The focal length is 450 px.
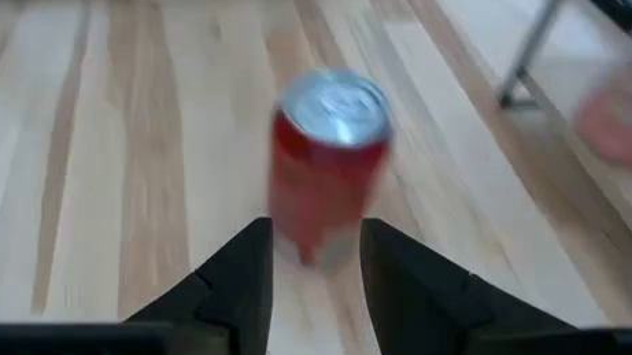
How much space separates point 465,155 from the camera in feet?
1.25

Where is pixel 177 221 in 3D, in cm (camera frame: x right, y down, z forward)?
(-10.1, 3.2, 31.7)

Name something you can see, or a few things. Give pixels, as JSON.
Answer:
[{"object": "can", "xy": [329, 166]}]

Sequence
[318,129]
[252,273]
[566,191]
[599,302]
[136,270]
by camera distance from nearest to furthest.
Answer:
[252,273]
[318,129]
[136,270]
[599,302]
[566,191]

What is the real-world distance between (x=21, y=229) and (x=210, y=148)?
0.15 metres

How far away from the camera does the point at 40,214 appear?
0.31 metres

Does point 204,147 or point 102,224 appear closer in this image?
point 102,224

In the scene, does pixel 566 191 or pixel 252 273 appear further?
pixel 566 191

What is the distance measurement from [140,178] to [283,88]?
6.08 inches

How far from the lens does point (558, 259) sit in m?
0.33

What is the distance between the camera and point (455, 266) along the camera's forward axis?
0.267ft

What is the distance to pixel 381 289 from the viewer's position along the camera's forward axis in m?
0.09

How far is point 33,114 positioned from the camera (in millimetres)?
364

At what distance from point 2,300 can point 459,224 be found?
1.042 feet

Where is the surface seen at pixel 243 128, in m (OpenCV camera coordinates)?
(-0.063, -0.042, 0.377)

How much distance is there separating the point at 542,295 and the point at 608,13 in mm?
396

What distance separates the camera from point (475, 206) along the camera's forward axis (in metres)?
0.35

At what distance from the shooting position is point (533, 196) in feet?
1.19
